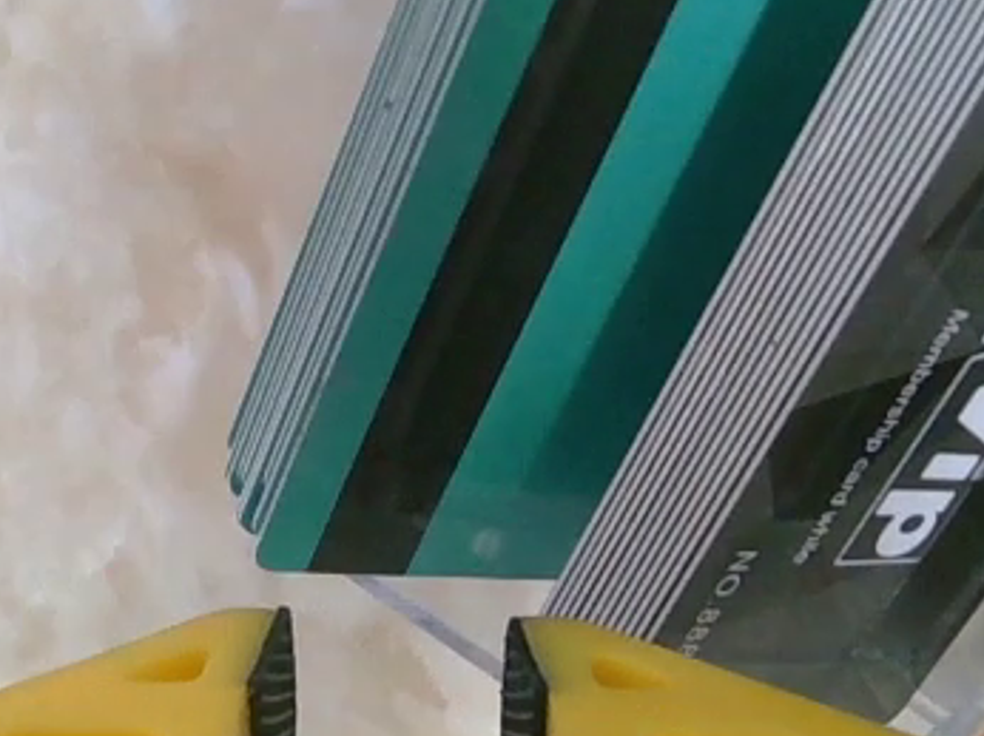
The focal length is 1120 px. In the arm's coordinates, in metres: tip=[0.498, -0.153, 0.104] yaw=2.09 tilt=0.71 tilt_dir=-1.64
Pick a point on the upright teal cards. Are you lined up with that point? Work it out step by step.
Upright teal cards: pixel (553, 137)
Spot straight below the gripper: (540, 580)
Gap right in the picture ≈ 0.004 m
Gap up in the picture ≈ 0.045 m
Picture right, in the arm's axes = (cos(yaw), sin(yaw)) = (cos(2.09), sin(2.09)) = (-0.496, 0.868)
Picture up, in the arm's axes = (-sin(yaw), cos(yaw)) = (-0.868, -0.496)
Move = gap right × picture right + gap up × picture up = 0.004 × (-0.496, 0.868) + 0.045 × (-0.868, -0.496) = (-0.041, -0.019) m
Target = tip + move = (0.498, -0.153) + (-0.041, -0.019) = (0.457, -0.172) m
Distance to move = √((-0.041)² + (-0.019)²) = 0.045 m
Lined up (within 0.02 m)? 0.045 ≥ 0.02, so no
